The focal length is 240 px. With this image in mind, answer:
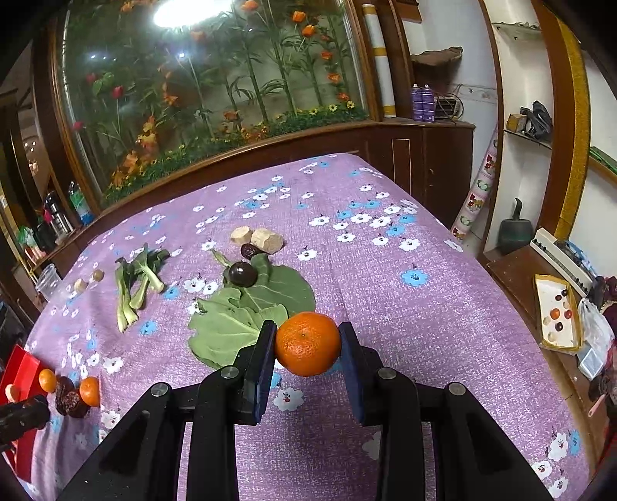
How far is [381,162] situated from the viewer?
119.9 cm

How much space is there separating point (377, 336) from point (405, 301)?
0.040 m

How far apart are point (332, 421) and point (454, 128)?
1447 mm

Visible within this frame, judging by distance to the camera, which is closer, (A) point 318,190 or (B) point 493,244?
(A) point 318,190

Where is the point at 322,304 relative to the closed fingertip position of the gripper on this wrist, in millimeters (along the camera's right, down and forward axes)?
(14, -3, 75)

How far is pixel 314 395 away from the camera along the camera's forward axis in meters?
0.144

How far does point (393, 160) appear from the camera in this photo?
116.7 centimetres

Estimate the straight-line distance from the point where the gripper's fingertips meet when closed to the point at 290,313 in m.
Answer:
0.074

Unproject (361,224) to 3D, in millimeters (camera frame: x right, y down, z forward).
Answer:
(70, -51, 282)

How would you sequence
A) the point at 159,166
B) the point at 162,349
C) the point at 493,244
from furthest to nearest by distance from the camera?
1. the point at 159,166
2. the point at 493,244
3. the point at 162,349

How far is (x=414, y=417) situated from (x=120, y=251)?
586 millimetres

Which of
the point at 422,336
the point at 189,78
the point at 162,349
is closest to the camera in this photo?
the point at 422,336

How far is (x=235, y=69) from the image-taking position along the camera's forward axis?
2.841 ft

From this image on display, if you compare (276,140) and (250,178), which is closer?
(250,178)

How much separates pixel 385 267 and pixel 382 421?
17.0 centimetres

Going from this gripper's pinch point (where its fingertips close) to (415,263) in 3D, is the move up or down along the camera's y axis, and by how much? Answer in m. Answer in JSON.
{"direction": "up", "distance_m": 0.039}

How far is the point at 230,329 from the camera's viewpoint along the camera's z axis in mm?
189

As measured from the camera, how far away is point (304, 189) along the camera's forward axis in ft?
1.355

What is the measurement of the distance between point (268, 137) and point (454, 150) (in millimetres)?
1048

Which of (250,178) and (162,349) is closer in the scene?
(162,349)

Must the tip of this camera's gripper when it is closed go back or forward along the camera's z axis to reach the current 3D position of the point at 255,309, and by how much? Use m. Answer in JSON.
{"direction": "forward", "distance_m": 0.081}

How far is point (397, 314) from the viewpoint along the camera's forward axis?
17.7 centimetres

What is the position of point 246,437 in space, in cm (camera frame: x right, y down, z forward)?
(-4.0, 11.6, 12.6)

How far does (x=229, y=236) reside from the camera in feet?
1.104

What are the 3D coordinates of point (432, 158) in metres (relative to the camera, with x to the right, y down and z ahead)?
(0.694, -0.587, 1.056)

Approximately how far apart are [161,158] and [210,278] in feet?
4.015

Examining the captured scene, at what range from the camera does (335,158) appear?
0.500m
